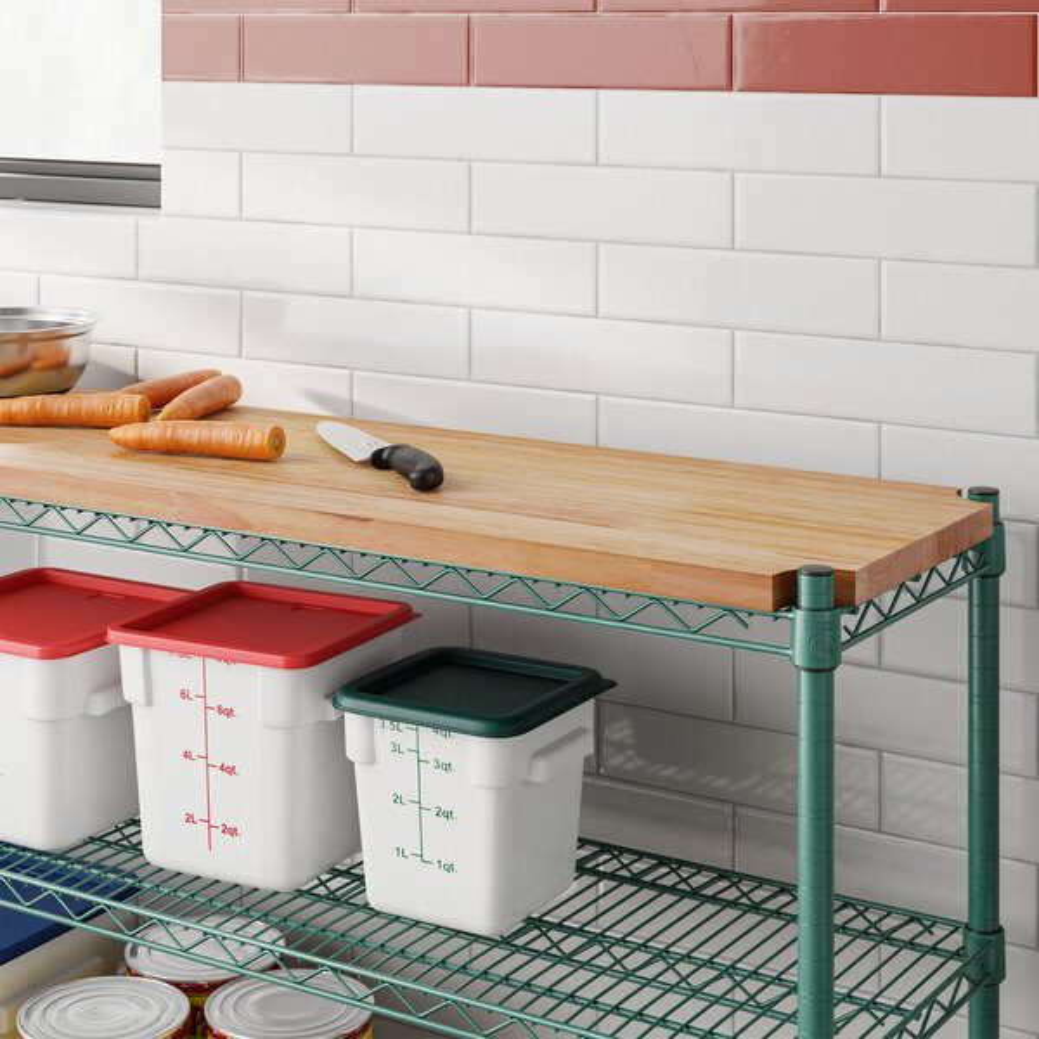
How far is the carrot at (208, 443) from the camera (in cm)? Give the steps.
Opposite edges: (108, 434), (286, 444)
Real size ≈ 21.7 cm
Size in pixels = √((286 - 108)² + (444 - 434)²) = 178 px
Focal length ≈ 2740 px
Depth = focal length × real size / size in pixels = 2740 × 21.7 / 178 = 334.0 cm
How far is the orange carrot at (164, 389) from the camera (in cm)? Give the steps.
Opposite edges: (120, 391), (218, 370)
Real size ≈ 13.8 cm
Size in pixels = √((218 - 120)² + (391 - 370)²) = 100 px
Depth = focal length × real size / size in pixels = 2740 × 13.8 / 100 = 378.1 cm
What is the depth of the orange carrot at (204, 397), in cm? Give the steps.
Opposite edges: (155, 420), (241, 384)
Real size ≈ 12.4 cm
Size in pixels = √((241 - 155)² + (420 - 384)²) = 93 px
Depth = focal length × real size / size in pixels = 2740 × 12.4 / 93 = 365.3 cm
